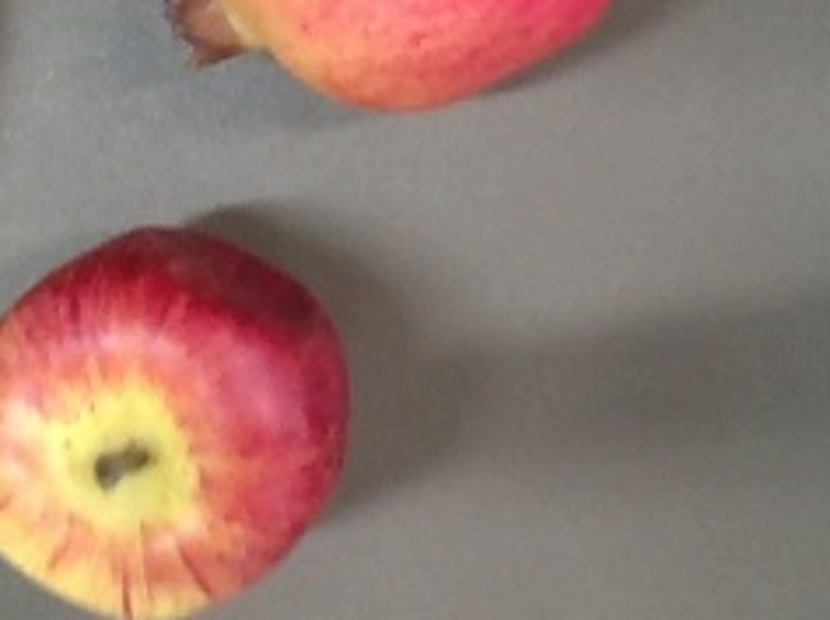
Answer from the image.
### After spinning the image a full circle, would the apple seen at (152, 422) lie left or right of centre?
Left.

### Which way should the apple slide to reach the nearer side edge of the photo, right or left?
Left.

